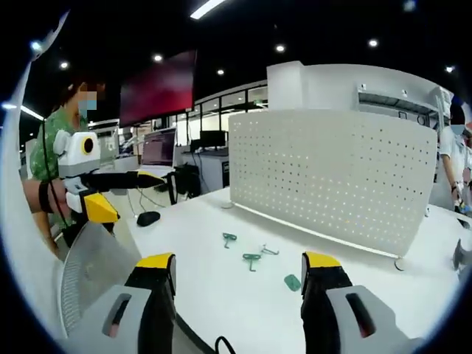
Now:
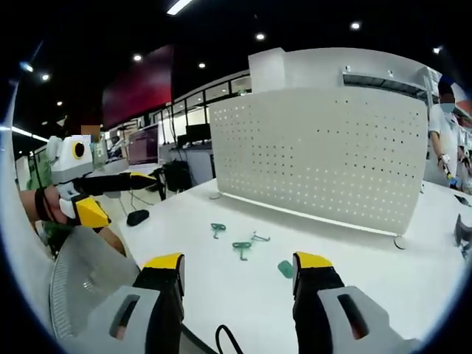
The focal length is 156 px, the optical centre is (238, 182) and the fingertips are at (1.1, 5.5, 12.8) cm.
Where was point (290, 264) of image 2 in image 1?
[297, 276]
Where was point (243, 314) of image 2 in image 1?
[248, 323]
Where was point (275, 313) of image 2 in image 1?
[279, 324]
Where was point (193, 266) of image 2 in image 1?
[202, 273]
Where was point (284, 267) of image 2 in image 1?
[290, 280]
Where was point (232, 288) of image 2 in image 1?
[240, 298]
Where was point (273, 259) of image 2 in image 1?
[281, 272]
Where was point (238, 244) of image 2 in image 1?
[248, 255]
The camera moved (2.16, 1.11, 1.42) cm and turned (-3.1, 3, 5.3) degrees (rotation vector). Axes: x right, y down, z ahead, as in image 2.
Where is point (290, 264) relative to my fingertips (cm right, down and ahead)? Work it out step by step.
Match in image 1: (297, 276)
Lens distortion: too large to triangulate
Depth by eye ≈ 27.7 cm
Right of the camera ≈ 10.9 cm
Down from the camera ≈ 16.9 cm
From the fingertips = (right, down, depth) − fingertips = (10.9, 16.9, 27.7) − (1.1, 5.5, 12.8) = (9.8, 11.4, 14.9) cm
Would closing now pinch that exact spot? no
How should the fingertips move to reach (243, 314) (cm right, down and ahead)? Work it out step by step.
Match in image 1: (248, 323)
Lens distortion: too large to triangulate
Depth by eye ≈ 18.8 cm
Right of the camera ≈ 0.8 cm
Down from the camera ≈ 21.7 cm
From the fingertips = (right, down, depth) − fingertips = (0.8, 21.7, 18.8) − (1.1, 5.5, 12.8) = (-0.3, 16.2, 6.0) cm
Would closing now pinch that exact spot? no
